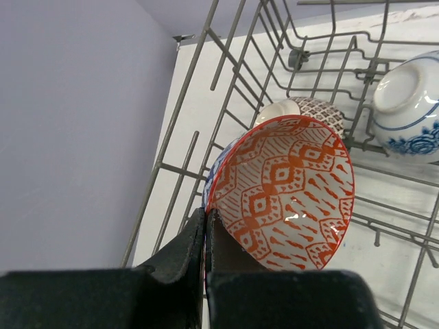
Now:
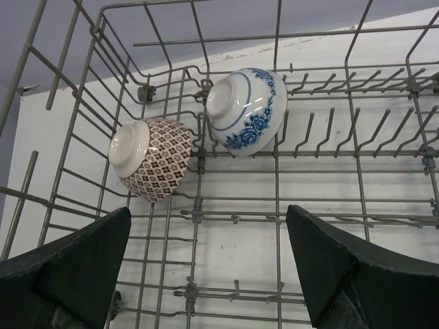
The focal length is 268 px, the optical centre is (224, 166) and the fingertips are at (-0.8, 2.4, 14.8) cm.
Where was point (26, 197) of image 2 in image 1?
[185, 173]
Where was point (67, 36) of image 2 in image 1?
[239, 6]
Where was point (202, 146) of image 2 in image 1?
[351, 134]
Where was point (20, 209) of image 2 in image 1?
[180, 183]
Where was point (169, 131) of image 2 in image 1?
[322, 119]
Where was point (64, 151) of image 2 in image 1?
[216, 127]
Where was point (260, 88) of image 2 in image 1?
out of view
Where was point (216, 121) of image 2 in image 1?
[381, 117]
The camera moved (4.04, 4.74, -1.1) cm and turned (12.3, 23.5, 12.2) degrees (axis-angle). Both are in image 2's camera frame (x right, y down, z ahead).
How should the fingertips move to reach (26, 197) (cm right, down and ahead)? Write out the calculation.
Match in image 1: (185, 173)
Lens distortion: small
Without the rotation = (185, 173) rotated by (-12.3, -23.5, -12.2) degrees = (65, 262)
Disparity in y = 262 − 197 = 65 px
Pixels from centre = 262 − 166 = 96 px
Depth = (focal length × move down − pixels from centre × move ahead) / disparity = (268 × 4.74 − 96 × (-1.1)) / 65 = (1270.32 − (-105.6)) / 65 = 1375.92 / 65 = 21.2 cm
Right of the camera ≈ -15.9 cm
Down from the camera ≈ 2.4 cm
From the fingertips = (right, down, depth) − fingertips = (-15.9, 2.4, 21.2) − (-0.8, 2.4, 14.8) = (-15.1, 0.0, 6.4) cm
Between the fingers? no
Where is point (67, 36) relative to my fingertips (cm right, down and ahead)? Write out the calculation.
Match in image 1: (239, 6)
Lens distortion: small
Without the rotation = (239, 6) rotated by (-12.3, -23.5, -12.2) degrees = (101, 79)
Disparity in y = 79 − 36 = 43 px
Pixels from centre = 79 − 166 = -87 px
Depth = (focal length × move down − pixels from centre × move ahead) / disparity = (268 × 4.74 − (-87) × (-1.1)) / 43 = (1270.32 − 95.7) / 43 = 1174.62 / 43 = 27.3 cm
Right of the camera ≈ -16.2 cm
Down from the camera ≈ -13.4 cm
From the fingertips = (right, down, depth) − fingertips = (-16.2, -13.4, 27.3) − (-0.8, 2.4, 14.8) = (-15.4, -15.8, 12.5) cm
Between the fingers? no
